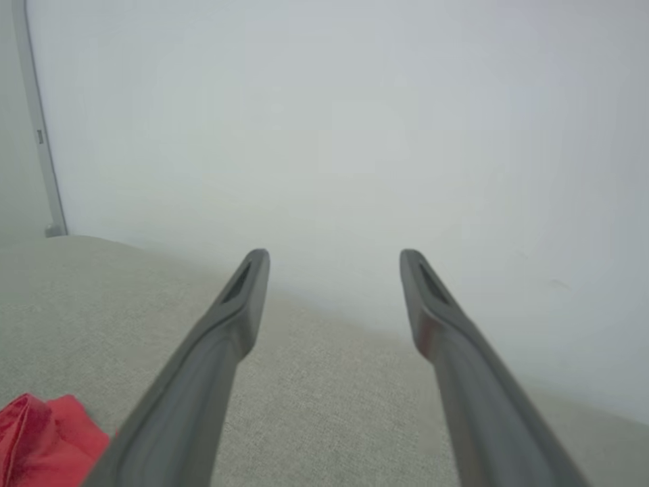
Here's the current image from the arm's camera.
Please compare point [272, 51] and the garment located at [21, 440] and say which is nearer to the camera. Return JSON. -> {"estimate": "garment located at [21, 440]"}
